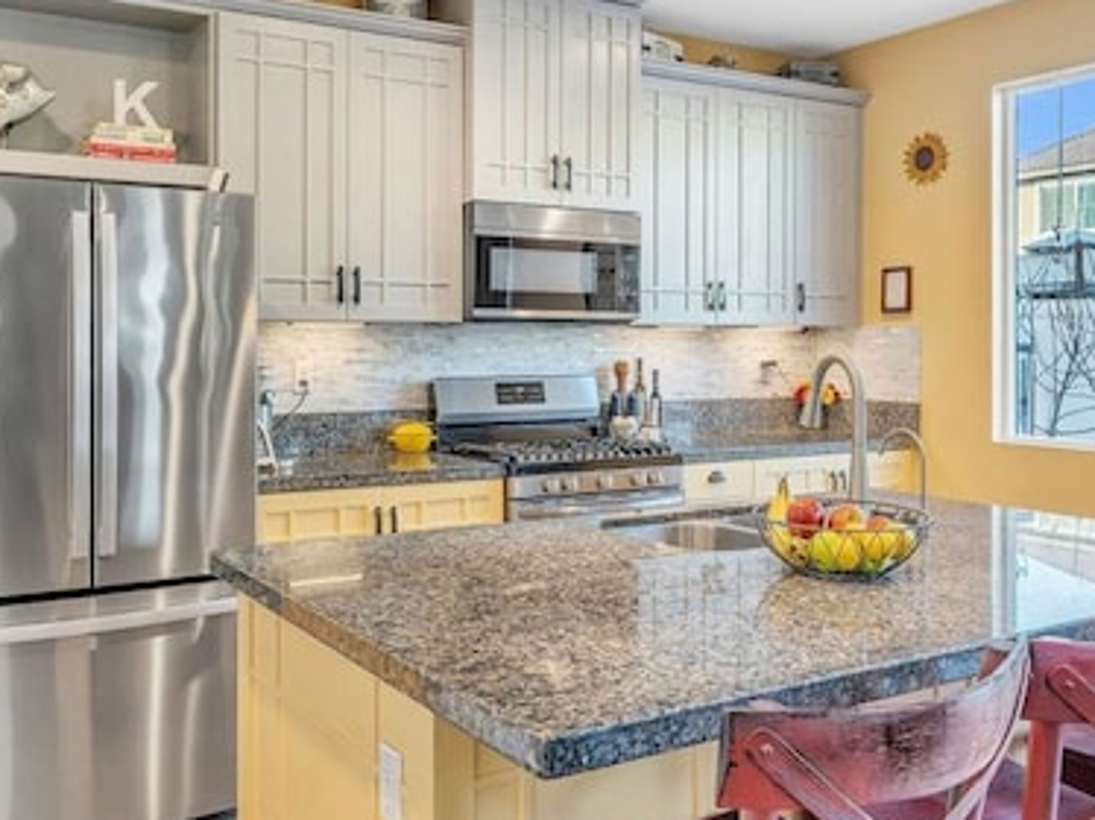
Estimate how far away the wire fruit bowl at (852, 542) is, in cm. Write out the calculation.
Edge pixels: (760, 527), (924, 539)
Real size ≈ 29.1 cm
Apparent size = √((924 - 760)² + (539 - 527)²) = 164 px
Focal length ≈ 1110 px
Depth = focal length × real size / apparent size = 1110 × 29.1 / 164 = 197.0 cm
